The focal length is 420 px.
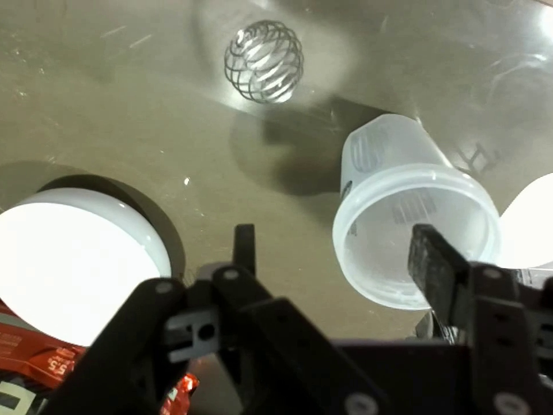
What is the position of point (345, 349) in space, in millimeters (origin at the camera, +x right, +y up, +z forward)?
(15, -32, 96)

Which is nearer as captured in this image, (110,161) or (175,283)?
(175,283)

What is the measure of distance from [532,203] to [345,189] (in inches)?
7.91

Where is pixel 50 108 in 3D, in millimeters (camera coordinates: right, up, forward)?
(-195, 85, 356)

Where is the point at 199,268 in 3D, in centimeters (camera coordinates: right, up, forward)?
(-8.0, -6.3, 43.4)

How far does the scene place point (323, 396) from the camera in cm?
7.2

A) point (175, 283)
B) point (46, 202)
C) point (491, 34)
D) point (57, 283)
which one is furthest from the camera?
point (57, 283)

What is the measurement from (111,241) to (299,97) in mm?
193

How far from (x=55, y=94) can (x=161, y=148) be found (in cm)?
9.8

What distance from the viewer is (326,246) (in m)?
0.411

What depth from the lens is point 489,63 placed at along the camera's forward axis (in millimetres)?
313

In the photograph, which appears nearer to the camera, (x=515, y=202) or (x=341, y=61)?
(x=341, y=61)

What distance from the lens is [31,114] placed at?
0.361 meters

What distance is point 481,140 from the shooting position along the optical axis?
34.4 cm

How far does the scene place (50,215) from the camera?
0.333 meters

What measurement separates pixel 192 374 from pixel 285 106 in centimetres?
36.5

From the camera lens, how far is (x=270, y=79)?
330 millimetres

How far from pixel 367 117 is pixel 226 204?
0.483ft

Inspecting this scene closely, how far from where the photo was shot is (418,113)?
33.6 centimetres

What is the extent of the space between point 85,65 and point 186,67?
0.084 metres

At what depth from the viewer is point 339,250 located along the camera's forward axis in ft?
0.810

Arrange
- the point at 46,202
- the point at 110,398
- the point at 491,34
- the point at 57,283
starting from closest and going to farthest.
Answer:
the point at 110,398, the point at 491,34, the point at 46,202, the point at 57,283
